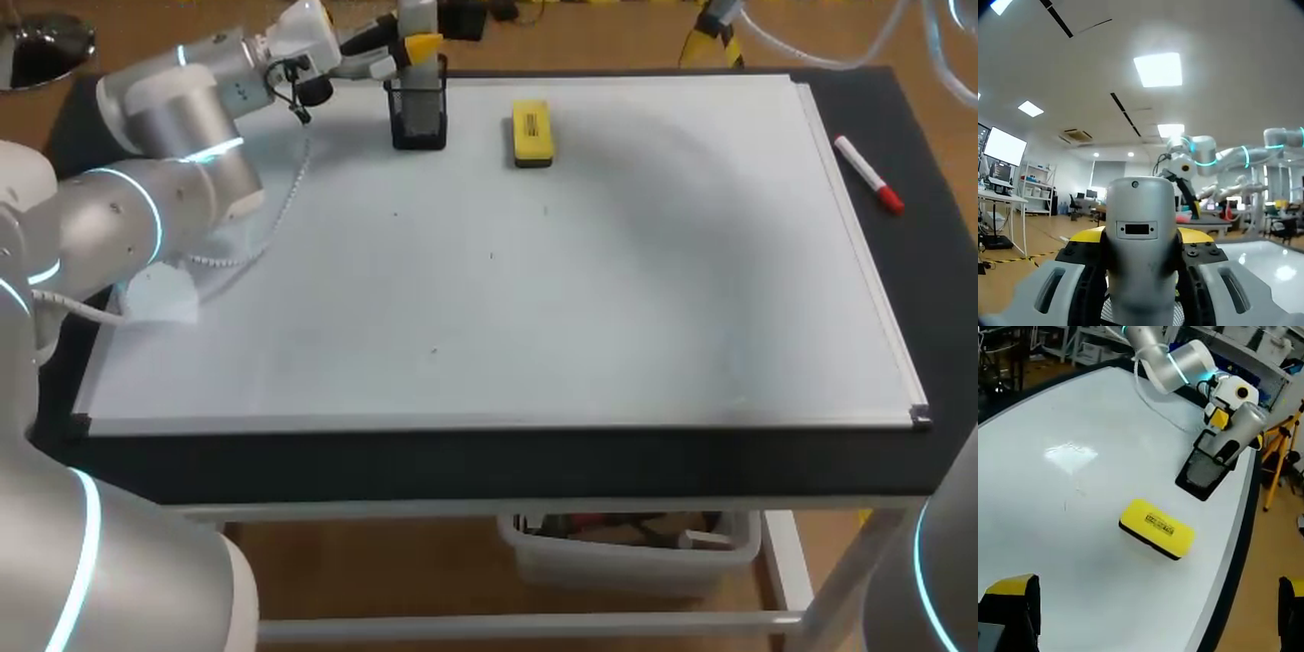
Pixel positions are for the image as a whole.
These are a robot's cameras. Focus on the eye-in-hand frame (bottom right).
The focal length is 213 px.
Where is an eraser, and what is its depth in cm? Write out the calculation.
Location: (1156, 528)
Edges: (1125, 509), (1189, 548)
Size in the image = √((1189 − 1125)² + (548 − 509)²) = 75 px
Real size ≈ 10.9 cm
Depth = focal length × real size / size in the image = 213 × 10.9 / 75 = 31.0 cm
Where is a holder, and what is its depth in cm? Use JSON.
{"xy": [1209, 468], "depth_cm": 35.6}
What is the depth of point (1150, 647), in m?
0.216
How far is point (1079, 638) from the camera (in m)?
0.197
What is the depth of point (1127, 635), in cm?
21.9
